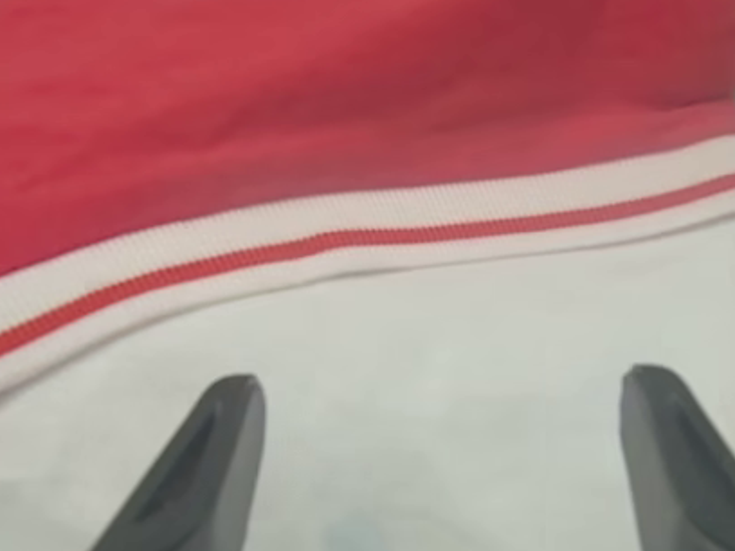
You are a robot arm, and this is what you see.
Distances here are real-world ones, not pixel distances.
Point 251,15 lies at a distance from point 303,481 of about 7.4 cm.
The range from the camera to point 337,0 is 14.3 cm.
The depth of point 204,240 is 13.4 cm.
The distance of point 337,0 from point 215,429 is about 7.8 cm.
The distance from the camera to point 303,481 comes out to 12.5 cm.
